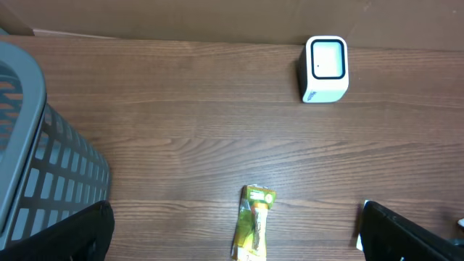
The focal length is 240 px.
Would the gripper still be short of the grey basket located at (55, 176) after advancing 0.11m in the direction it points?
yes

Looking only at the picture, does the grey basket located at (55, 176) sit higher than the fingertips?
yes

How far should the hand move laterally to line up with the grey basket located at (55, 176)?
left 19.8cm

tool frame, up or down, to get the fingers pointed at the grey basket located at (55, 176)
down

